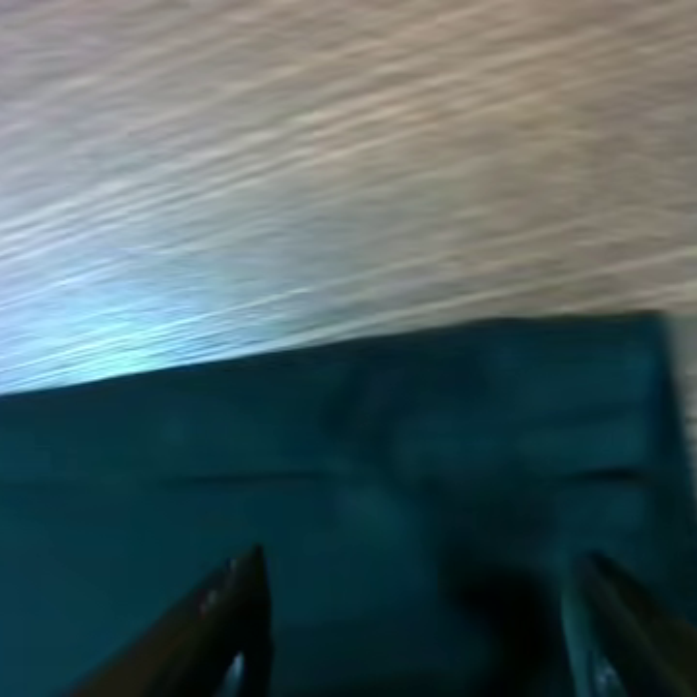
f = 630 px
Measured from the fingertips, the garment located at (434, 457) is 32 mm away.
